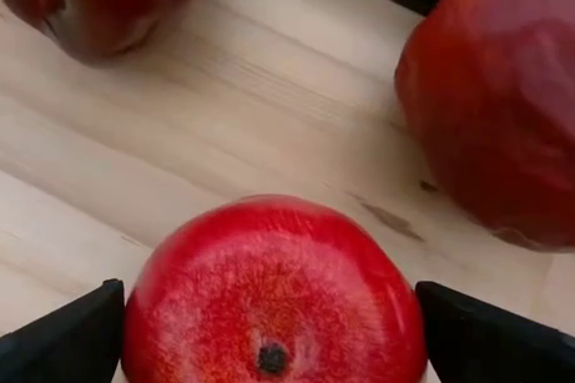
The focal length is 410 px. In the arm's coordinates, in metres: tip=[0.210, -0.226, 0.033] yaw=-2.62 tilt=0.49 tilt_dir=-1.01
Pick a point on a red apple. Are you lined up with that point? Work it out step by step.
Red apple: pixel (275, 353)
Where the gripper would land: (276, 295)
Gap right in the image ≈ -0.003 m
Gap up in the image ≈ -0.011 m
Image right, in the arm's axes = (cos(yaw), sin(yaw)) = (cos(-2.62), sin(-2.62)) = (-0.867, -0.498)
Image up, in the arm's axes = (-sin(yaw), cos(yaw)) = (0.498, -0.867)
Move = gap right × image right + gap up × image up = -0.003 × (-0.867, -0.498) + (-0.011) × (0.498, -0.867) = (-0.003, 0.011) m
Goal = tip + move = (0.210, -0.226) + (-0.003, 0.011) = (0.207, -0.215) m
Length of the move = √((-0.003)² + 0.011²) = 0.011 m
Lined up (within 0.02 m)? 0.011 < 0.02, so yes
